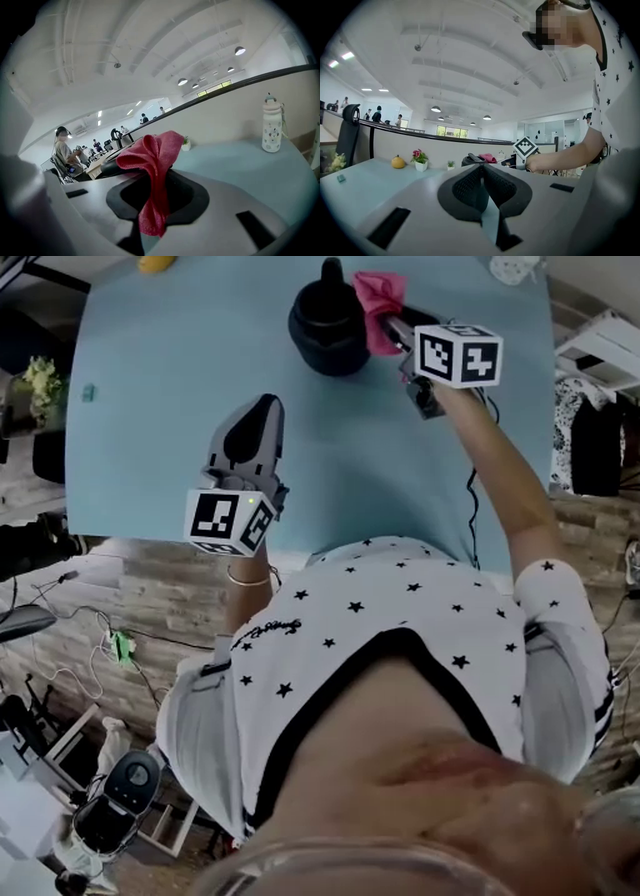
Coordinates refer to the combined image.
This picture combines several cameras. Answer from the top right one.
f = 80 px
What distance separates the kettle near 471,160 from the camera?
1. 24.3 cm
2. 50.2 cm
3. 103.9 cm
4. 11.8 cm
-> 1
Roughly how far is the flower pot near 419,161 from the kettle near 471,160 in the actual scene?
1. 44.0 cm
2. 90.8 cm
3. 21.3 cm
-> 1
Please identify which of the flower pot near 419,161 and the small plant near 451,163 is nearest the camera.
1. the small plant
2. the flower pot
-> 2
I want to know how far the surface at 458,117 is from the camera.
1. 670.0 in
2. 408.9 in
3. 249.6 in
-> 3
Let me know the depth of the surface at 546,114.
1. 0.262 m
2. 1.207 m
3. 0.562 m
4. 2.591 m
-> 4
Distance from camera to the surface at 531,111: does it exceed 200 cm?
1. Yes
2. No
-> 1
